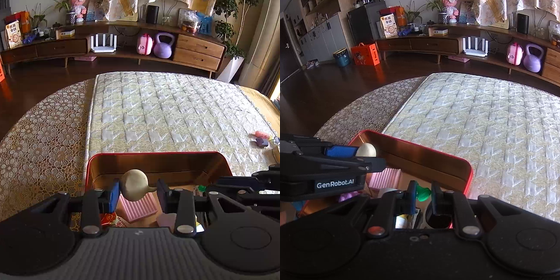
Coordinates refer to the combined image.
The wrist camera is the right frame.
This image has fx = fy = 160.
- Is pixel [554, 136] more remote from the camera than pixel [357, 222]?
- Yes
- How much extra depth does pixel [497, 112] have over pixel [307, 183], in cm? Answer in a sentence.
- My estimate is 24.0 cm.
- Pixel [532, 142] or pixel [518, 198]: which one is nearer the camera? Tell me briefly.
- Looks like pixel [518, 198].
- How far is pixel [342, 124] from where the picture was taken, in cm? Tell me briefly.
- Looks like 38.0 cm.
- Pixel [532, 142] to pixel [518, 198], how far, in cm? Tell me briefly.
- ~12.4 cm
- How far are pixel [554, 136] and pixel [307, 183] from each other, in cm? Answer in a sentence.
- That's roughly 40.0 cm.
- Any idea how far pixel [342, 124] is from pixel [357, 222], in cm? Tell me briefly.
- approx 36.9 cm
